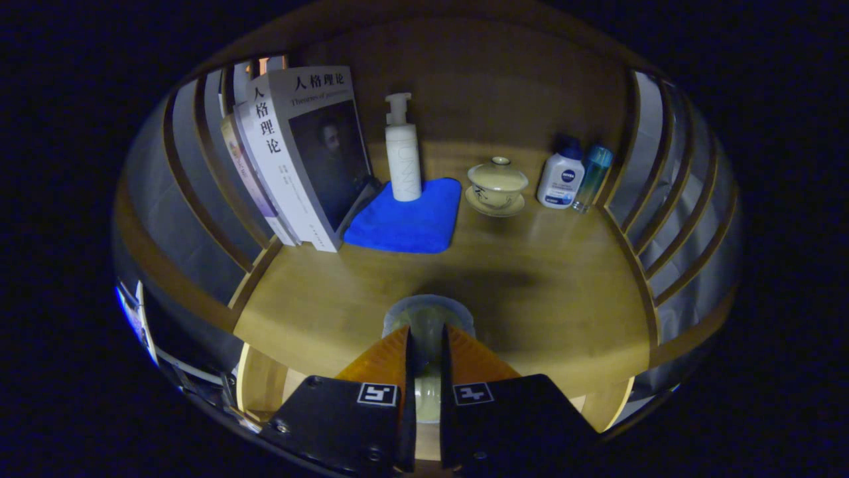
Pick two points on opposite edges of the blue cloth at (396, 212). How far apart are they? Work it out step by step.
Physical size: about 12.4 cm
Opposite edges: (363, 210), (455, 217)
Size in the image = sqrt((455 - 363)^2 + (217 - 210)^2) = 92 px
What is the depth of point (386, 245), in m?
0.252
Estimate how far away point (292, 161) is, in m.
0.157
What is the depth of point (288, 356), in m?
0.150
